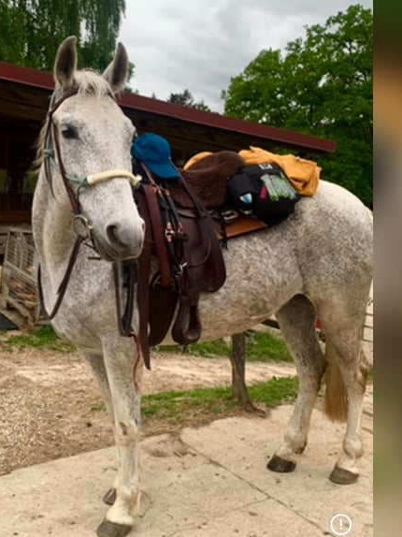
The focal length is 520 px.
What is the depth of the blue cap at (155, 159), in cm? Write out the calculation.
Endpoints: (135, 138), (179, 176)
Real span ≈ 31.3 cm
Apparent span = sqrt((179 - 135)^2 + (176 - 138)^2) = 58 px
Depth = focal length * real span / apparent span = 520 * 31.3 / 58 = 280.6 cm
